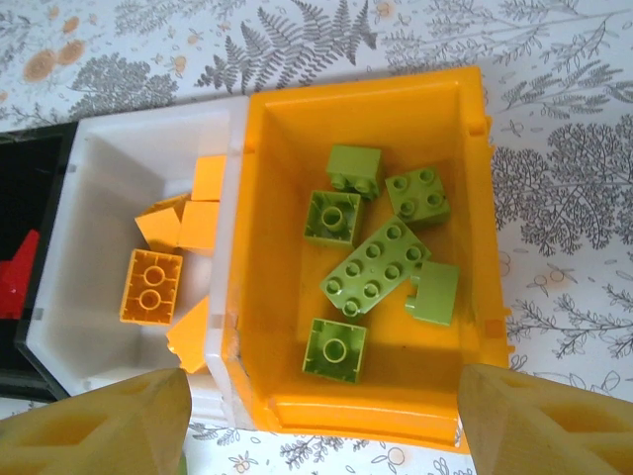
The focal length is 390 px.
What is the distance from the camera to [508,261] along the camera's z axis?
227mm

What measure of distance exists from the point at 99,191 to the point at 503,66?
282 mm

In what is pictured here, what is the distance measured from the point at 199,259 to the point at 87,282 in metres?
0.073

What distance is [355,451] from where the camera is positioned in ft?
0.731

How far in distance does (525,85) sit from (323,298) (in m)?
0.193

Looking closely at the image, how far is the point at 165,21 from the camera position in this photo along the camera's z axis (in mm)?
367

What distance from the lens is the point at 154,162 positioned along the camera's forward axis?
27.8 centimetres

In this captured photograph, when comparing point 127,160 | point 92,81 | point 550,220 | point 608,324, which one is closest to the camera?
point 608,324

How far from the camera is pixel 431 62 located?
27.7 cm

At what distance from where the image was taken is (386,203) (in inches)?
9.93

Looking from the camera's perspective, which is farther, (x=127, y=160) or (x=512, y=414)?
(x=127, y=160)

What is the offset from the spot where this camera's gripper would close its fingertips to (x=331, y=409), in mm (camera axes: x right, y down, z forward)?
(5, 49, 95)

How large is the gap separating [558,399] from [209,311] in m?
0.151

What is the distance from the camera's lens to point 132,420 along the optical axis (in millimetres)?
67

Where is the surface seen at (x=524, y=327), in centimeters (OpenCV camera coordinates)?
(11.6, 5.1, 21.6)

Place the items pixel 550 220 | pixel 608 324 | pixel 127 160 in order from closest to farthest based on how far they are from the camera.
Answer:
1. pixel 608 324
2. pixel 550 220
3. pixel 127 160

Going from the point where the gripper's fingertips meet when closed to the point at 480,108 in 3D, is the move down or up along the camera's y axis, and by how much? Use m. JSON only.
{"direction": "up", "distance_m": 0.095}

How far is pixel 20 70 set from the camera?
409 mm

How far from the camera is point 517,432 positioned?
0.068 metres

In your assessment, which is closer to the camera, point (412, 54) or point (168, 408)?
point (168, 408)

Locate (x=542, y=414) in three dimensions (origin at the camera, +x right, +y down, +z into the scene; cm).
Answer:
(3.9, 3.1, 6.6)

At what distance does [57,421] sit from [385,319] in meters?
0.188

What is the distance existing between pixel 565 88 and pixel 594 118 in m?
0.027

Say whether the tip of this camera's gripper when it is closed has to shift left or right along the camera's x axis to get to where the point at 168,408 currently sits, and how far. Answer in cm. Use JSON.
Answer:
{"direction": "left", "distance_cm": 3.4}

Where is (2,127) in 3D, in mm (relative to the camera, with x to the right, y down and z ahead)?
(-325, -113, 392)

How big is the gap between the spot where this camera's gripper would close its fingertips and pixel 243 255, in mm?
104

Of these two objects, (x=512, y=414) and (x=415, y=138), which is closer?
(x=512, y=414)
